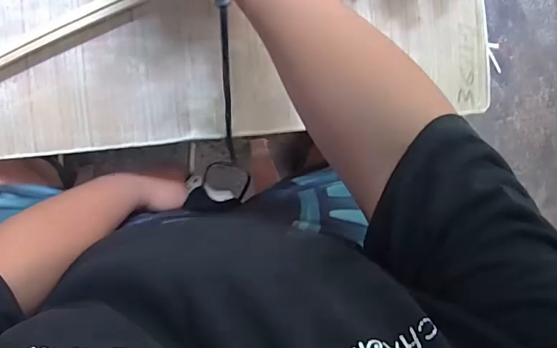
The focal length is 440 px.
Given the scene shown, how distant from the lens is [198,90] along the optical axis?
1.491ft

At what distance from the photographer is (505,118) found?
1.232 meters

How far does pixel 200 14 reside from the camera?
0.435 meters

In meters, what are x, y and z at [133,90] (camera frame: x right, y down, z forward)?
(-0.150, -0.089, 0.439)

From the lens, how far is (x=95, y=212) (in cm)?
42.2

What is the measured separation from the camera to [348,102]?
1.025ft

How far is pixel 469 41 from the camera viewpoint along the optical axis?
52.0 cm

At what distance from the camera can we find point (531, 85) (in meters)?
1.269

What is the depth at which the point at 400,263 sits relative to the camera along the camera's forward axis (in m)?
0.257

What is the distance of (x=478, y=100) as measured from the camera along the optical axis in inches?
21.51
